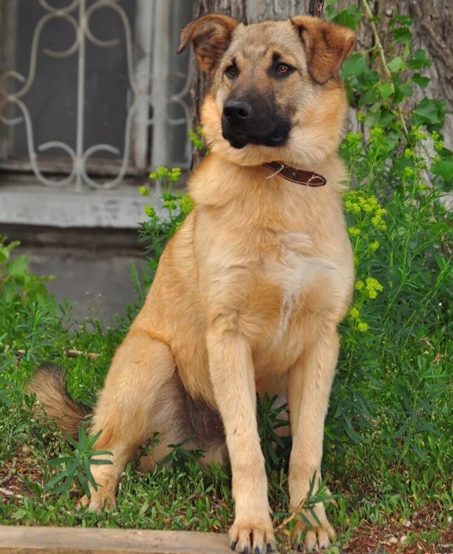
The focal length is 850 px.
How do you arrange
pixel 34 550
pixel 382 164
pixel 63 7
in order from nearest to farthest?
pixel 34 550
pixel 382 164
pixel 63 7

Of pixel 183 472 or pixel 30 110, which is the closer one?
pixel 183 472

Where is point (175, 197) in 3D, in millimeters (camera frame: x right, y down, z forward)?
(-259, -404, 4327)

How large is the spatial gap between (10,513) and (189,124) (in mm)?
3642

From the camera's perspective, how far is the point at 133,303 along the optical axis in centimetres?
591

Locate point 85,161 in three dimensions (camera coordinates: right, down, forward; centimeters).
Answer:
(-101, -82, 607)

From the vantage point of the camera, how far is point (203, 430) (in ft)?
11.4

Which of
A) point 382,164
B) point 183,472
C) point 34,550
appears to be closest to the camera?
point 34,550

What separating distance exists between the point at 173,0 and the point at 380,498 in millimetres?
3949

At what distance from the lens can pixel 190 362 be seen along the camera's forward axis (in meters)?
3.35

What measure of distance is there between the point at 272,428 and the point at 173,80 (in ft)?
11.4

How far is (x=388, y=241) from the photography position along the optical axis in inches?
160

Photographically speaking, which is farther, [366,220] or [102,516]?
[366,220]

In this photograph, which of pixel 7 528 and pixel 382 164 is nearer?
pixel 7 528

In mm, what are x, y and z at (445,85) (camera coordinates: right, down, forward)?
(1318, -1150, 5119)

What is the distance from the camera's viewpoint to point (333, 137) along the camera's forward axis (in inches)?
131

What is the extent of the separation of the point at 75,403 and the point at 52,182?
8.92ft

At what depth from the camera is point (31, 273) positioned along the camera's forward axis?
19.7 ft

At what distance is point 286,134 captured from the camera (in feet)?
10.5

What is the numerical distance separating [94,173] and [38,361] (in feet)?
7.12

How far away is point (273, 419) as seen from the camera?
329cm

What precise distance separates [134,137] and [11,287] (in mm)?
1479

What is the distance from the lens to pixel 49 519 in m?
2.98
